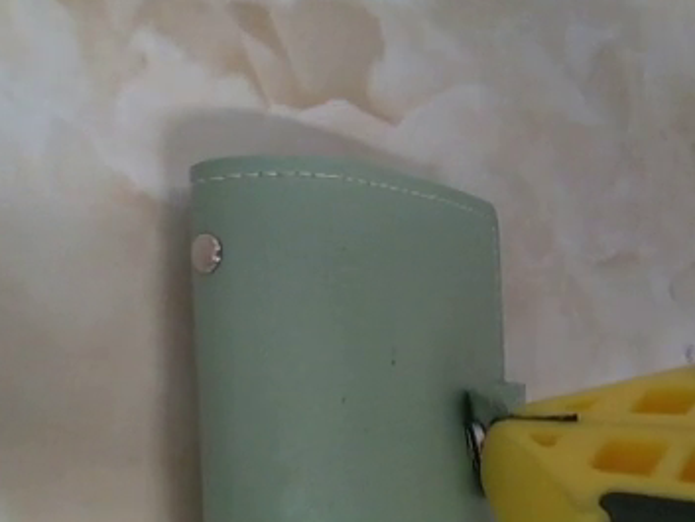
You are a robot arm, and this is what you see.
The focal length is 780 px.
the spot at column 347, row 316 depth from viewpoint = 13.3cm.
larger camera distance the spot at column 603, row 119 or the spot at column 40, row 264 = The spot at column 603, row 119.
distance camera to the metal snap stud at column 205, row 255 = 13.0cm.
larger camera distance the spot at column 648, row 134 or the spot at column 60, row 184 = The spot at column 648, row 134.
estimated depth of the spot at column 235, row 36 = 15.6cm.
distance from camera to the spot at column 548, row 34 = 22.0cm.
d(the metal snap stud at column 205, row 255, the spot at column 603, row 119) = 14.7cm.
